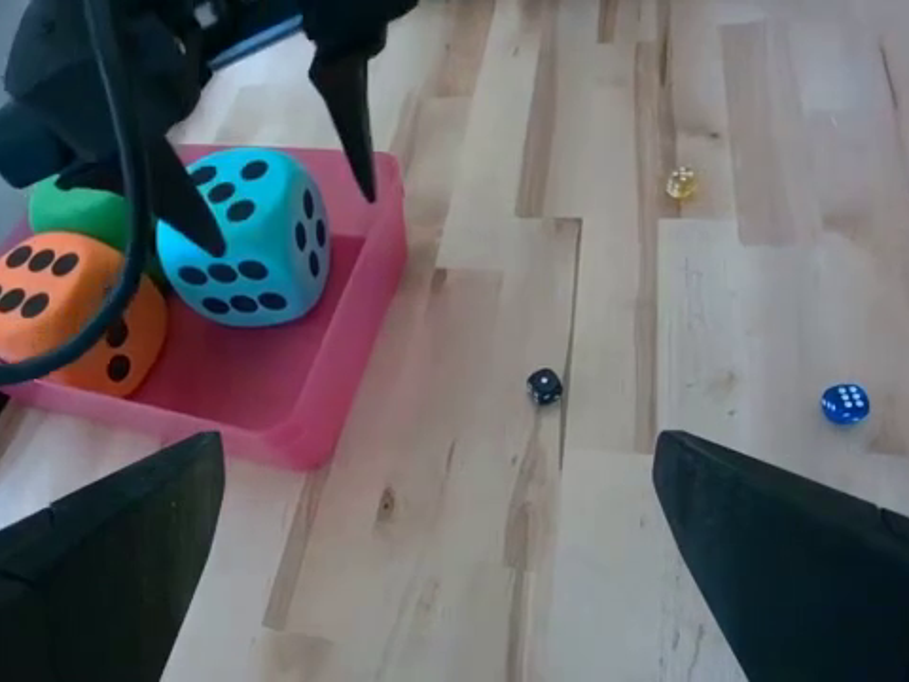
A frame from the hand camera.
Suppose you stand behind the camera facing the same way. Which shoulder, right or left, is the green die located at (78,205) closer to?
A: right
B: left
B
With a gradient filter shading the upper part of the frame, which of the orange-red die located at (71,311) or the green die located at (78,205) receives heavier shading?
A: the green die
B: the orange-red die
A
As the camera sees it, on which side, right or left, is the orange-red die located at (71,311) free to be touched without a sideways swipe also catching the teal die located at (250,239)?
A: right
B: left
B
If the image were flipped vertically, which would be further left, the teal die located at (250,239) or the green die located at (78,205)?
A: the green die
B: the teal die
A
